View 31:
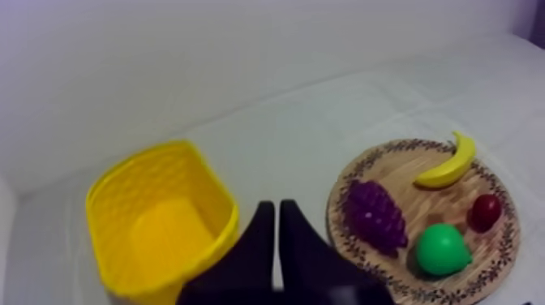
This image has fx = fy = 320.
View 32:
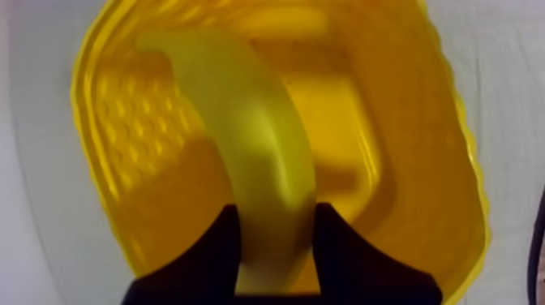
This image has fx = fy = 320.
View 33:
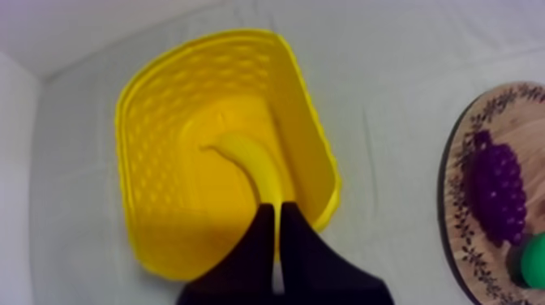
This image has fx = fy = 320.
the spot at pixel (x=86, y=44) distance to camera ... 46.3 centimeters.
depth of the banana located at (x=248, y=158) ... 36.6 centimeters.
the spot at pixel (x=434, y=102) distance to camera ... 36.4 centimeters.
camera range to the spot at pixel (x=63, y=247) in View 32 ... 33.6 centimeters.
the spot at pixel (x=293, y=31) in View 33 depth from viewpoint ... 43.2 centimeters.
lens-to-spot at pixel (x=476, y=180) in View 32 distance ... 21.5 centimeters.
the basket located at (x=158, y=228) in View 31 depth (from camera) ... 48.8 centimeters.
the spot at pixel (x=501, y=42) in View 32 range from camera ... 19.4 centimeters.
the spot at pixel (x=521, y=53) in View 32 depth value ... 19.0 centimeters.
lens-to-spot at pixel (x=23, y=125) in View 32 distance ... 32.3 centimeters.
